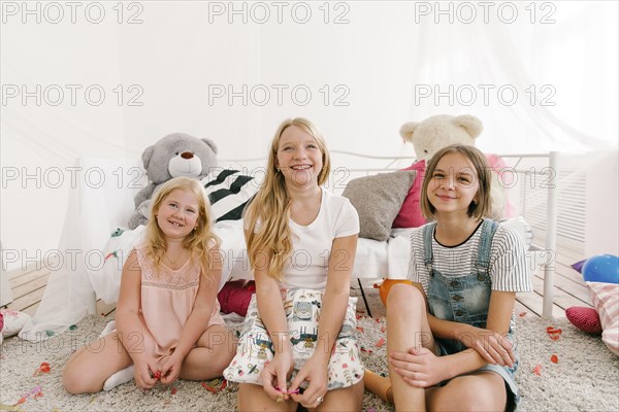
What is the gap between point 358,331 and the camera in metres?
1.51

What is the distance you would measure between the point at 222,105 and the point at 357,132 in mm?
757

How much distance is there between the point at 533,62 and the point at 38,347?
2.55 metres

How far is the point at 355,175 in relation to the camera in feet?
8.05

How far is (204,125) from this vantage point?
2393 millimetres

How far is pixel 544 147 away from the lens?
7.73ft

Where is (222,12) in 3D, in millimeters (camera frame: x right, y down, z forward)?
(-452, -1003, 2264)

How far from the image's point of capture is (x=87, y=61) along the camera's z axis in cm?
269

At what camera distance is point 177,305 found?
1269 mm

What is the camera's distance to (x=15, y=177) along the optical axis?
8.16 ft

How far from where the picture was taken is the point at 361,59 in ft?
7.76

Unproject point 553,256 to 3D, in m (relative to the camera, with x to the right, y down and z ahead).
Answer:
(0.89, 0.19, 1.60)

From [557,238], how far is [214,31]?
251cm

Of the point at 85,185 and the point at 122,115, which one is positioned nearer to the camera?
the point at 85,185

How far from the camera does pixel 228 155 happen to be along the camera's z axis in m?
2.40

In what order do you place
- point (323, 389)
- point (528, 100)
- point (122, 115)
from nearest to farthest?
point (323, 389) < point (528, 100) < point (122, 115)

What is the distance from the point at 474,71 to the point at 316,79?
0.81 meters

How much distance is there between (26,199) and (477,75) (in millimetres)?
2611

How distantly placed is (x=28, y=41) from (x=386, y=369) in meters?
2.48

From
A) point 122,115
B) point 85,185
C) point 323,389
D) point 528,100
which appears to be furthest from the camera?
point 122,115

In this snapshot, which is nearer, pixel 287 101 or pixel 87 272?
pixel 87 272

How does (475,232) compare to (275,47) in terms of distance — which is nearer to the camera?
(475,232)

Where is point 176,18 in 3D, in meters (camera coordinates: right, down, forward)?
(-0.71, -1.00, 2.33)
